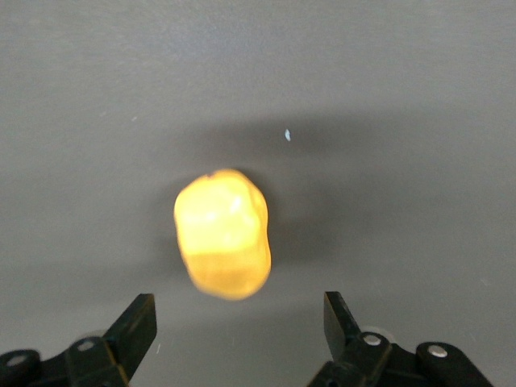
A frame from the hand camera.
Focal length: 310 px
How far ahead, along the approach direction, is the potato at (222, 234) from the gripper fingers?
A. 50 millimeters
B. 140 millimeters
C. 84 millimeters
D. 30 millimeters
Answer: D
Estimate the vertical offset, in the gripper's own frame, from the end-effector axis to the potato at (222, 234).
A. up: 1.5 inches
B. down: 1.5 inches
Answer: A
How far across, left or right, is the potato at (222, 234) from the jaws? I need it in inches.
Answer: Left: 0.5 inches.
